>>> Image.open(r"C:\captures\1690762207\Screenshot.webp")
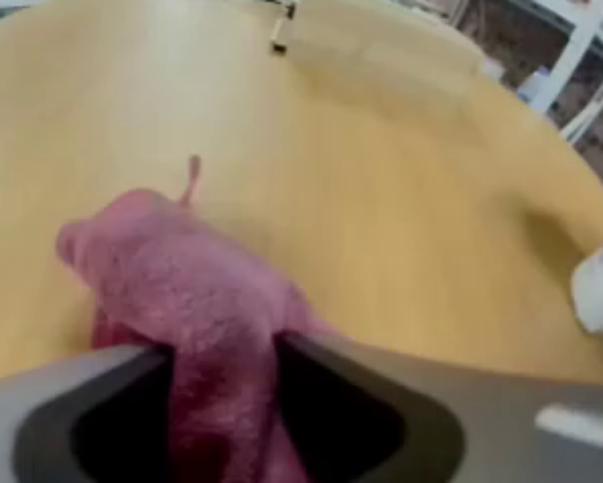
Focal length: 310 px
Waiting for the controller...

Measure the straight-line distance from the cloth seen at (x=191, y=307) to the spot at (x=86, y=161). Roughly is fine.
I'd say 12 cm.
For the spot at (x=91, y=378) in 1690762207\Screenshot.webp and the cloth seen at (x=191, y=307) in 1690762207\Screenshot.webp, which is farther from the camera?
the cloth seen at (x=191, y=307) in 1690762207\Screenshot.webp
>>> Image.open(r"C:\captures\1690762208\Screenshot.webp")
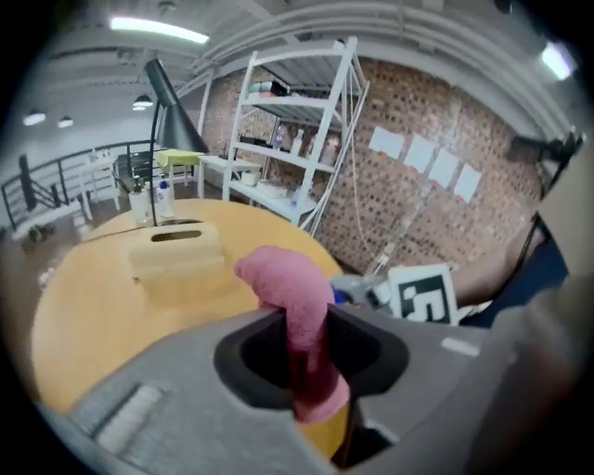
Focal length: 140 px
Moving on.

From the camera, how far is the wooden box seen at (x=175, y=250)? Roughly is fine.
26 cm.
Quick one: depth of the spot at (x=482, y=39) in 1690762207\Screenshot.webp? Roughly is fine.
I'd estimate 144 cm.
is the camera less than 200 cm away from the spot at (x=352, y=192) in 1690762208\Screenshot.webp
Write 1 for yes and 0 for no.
1
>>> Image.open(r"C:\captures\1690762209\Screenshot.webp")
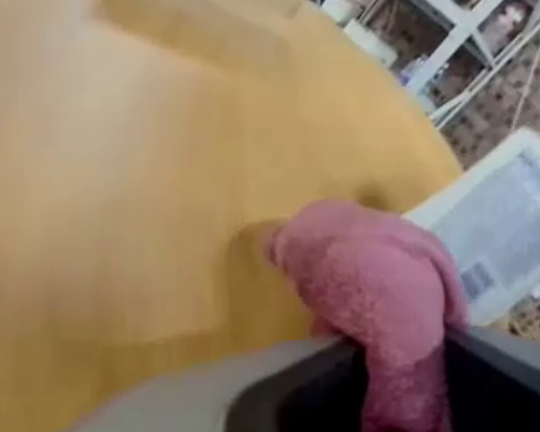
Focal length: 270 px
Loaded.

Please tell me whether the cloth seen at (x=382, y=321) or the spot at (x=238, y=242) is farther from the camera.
The spot at (x=238, y=242) is further.
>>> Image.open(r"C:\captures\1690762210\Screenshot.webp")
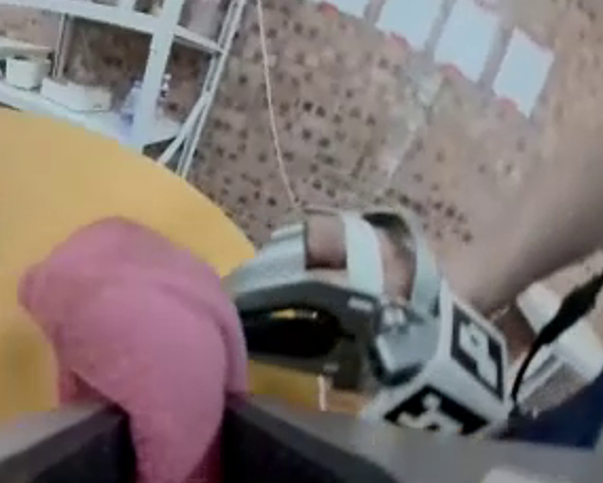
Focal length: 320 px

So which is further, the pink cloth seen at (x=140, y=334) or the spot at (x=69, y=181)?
I think the spot at (x=69, y=181).
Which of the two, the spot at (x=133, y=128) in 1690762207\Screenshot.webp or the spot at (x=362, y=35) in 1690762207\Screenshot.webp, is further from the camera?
The spot at (x=362, y=35) in 1690762207\Screenshot.webp, I'd say.
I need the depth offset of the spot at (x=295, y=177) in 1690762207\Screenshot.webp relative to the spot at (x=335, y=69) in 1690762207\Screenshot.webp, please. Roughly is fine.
-13 cm, approximately.
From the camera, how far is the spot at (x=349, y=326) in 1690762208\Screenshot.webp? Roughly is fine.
Depth: 7 cm.
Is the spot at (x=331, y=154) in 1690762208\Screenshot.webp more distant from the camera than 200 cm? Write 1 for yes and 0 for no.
0
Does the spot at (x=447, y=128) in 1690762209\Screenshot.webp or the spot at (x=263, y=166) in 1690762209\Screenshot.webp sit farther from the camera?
The spot at (x=447, y=128) in 1690762209\Screenshot.webp is the more distant one.
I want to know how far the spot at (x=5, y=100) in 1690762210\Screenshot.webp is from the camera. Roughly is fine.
Maybe 83 cm.
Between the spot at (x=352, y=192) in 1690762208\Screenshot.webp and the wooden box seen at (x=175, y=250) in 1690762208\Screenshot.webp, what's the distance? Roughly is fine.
They're about 146 cm apart.
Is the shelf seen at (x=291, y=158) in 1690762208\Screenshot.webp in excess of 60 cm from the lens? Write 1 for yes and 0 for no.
1
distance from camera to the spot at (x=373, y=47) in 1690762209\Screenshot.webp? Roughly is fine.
It's 104 cm away.
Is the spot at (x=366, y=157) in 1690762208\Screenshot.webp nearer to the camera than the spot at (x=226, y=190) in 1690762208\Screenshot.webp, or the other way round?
The spot at (x=366, y=157) in 1690762208\Screenshot.webp, I think.
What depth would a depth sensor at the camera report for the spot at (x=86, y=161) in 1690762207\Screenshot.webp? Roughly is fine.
14 cm, roughly.
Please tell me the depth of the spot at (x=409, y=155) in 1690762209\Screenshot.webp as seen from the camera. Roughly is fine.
Its depth is about 33 cm.
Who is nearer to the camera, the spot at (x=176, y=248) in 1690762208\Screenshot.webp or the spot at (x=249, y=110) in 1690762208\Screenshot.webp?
the spot at (x=176, y=248) in 1690762208\Screenshot.webp
